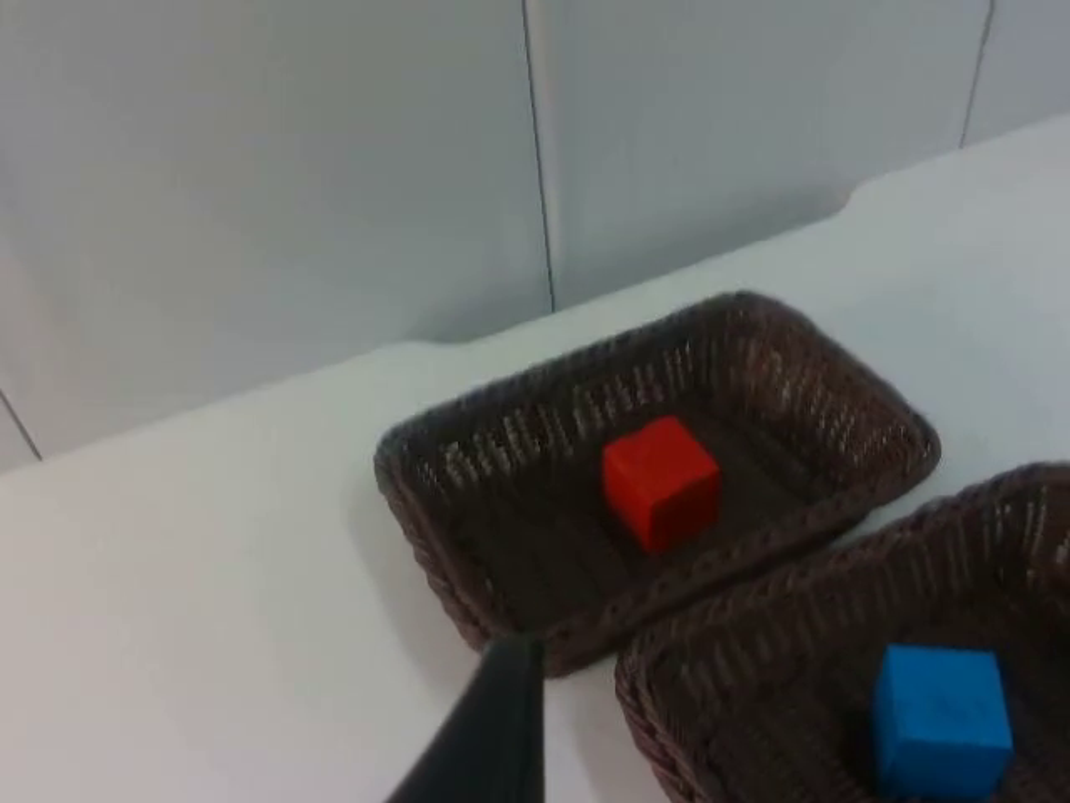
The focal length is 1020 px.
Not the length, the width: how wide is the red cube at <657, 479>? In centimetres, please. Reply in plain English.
The red cube at <657, 479> measures 6.3 centimetres across.
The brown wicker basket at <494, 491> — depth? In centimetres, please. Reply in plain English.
The brown wicker basket at <494, 491> appears at a camera distance of 64.8 centimetres.
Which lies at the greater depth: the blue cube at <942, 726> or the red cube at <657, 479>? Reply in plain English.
Seen from the camera, of the blue cube at <942, 726> and the red cube at <657, 479> the further one is the red cube.
